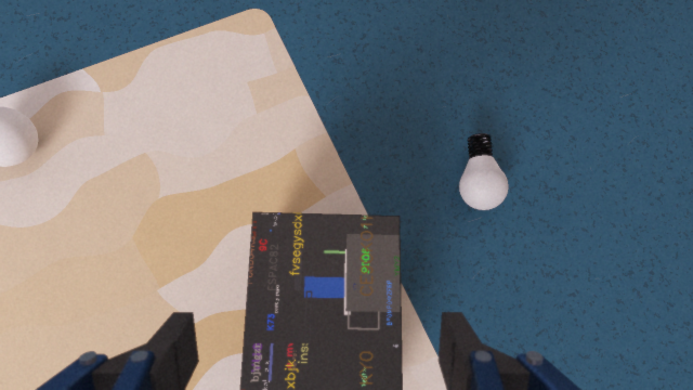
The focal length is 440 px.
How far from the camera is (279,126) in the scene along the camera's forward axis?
32.9 centimetres

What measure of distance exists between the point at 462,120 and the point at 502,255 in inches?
4.15

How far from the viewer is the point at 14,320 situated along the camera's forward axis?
285 mm

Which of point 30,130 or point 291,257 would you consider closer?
point 291,257

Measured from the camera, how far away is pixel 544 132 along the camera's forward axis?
0.341 meters

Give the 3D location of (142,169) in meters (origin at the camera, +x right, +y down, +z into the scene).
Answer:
(-0.146, -0.018, 0.315)

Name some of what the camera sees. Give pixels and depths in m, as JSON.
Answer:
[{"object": "bulb", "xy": [482, 176], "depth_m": 0.295}, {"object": "box", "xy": [323, 303], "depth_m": 0.221}, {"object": "ball", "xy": [16, 138], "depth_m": 0.285}]

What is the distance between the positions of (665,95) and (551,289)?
7.50 inches

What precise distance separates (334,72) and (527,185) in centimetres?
17.1

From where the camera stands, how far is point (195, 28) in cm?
34.6

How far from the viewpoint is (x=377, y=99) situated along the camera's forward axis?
34.0 centimetres

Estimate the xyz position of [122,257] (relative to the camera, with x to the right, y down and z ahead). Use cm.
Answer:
(-15.2, 4.2, 29.8)

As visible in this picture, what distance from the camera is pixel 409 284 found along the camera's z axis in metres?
0.305

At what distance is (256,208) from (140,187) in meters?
0.083

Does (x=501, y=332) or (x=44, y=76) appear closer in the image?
(x=501, y=332)

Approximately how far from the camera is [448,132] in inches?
13.23

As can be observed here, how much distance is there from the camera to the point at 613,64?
360 mm
